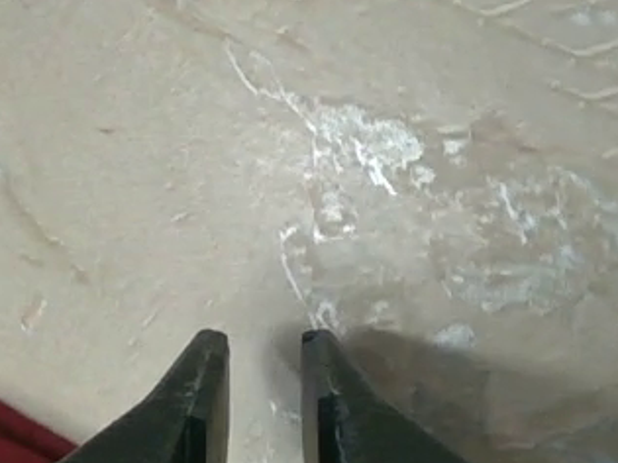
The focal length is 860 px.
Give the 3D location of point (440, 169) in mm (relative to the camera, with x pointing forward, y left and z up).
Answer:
(145, -22, 10)

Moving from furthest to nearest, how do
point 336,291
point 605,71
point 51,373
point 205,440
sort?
point 51,373 → point 336,291 → point 605,71 → point 205,440

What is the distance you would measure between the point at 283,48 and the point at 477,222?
4.8 cm

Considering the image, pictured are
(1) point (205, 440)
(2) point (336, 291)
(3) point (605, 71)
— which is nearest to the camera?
(1) point (205, 440)

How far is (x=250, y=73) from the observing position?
16.1 centimetres

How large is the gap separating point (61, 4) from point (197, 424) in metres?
0.116

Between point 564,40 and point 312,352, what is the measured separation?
0.063 meters

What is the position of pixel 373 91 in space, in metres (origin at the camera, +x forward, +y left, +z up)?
(0.150, -0.011, 0.024)

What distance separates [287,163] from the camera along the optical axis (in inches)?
6.21

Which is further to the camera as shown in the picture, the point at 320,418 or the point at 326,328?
the point at 326,328

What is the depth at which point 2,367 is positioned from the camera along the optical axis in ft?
0.626

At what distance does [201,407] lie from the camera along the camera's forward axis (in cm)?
10.5

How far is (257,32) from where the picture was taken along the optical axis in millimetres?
160

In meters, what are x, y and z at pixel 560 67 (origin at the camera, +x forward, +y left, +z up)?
(0.136, -0.039, 0.026)

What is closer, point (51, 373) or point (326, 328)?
point (326, 328)

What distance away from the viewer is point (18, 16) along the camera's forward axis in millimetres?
187

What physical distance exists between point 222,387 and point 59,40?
0.094 m

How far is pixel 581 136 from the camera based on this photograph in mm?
135

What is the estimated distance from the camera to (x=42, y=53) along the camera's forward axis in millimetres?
184

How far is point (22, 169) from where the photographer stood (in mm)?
187

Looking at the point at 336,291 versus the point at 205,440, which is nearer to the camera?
the point at 205,440

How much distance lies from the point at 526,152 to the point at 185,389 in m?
0.067

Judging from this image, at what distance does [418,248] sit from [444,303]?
10 millimetres
